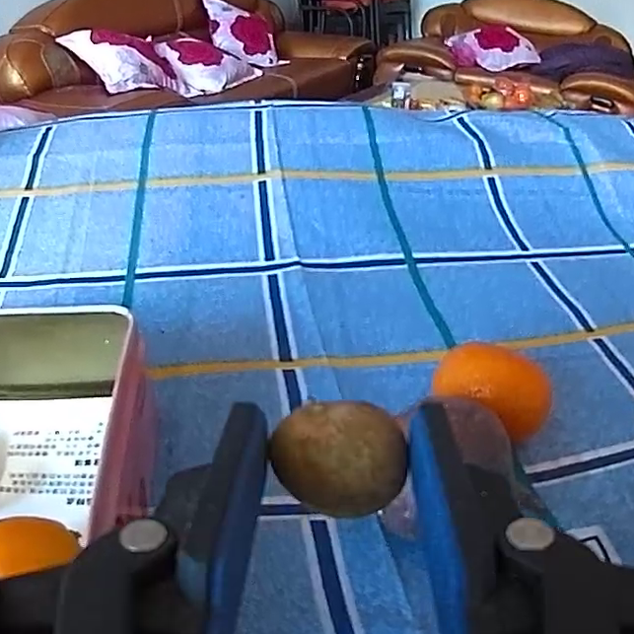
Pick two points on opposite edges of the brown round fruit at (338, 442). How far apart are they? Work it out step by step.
Actual size ≈ 2.3 cm
Edge pixels: (338, 401), (338, 516)
Apparent size = 516 − 401 = 115 px
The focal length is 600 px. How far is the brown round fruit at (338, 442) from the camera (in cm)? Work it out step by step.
Depth = focal length × actual size / apparent size = 600 × 2.3 / 115 = 12.0 cm
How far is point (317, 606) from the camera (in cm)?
15.9
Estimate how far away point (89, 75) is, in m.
2.105
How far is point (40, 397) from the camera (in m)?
0.231
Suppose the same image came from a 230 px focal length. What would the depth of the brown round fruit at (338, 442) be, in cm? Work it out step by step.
Depth = focal length × actual size / apparent size = 230 × 2.3 / 115 = 4.6 cm
